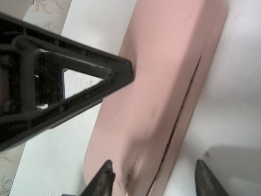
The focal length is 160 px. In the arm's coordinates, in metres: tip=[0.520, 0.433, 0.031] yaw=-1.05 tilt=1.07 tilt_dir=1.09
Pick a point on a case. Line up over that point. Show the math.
Case: at (168, 58)
Spot straight below the gripper: (150, 169)
Error right in the picture ≈ 0.023 m
Error up in the picture ≈ 0.056 m
Picture right, in the arm's axes = (cos(yaw), sin(yaw)) = (cos(-1.05), sin(-1.05)) = (0.498, -0.867)
Picture up, in the arm's axes = (-sin(yaw), cos(yaw)) = (0.867, 0.498)
Move = error right × picture right + error up × picture up = 0.023 × (0.498, -0.867) + 0.056 × (0.867, 0.498) = (0.060, 0.008) m
Goal = tip + move = (0.520, 0.433) + (0.060, 0.008) = (0.580, 0.441) m
Distance to move = √(0.060² + 0.008²) = 0.061 m
Lined up to begin with (within 0.02 m)? 0.061 ≥ 0.02, so no
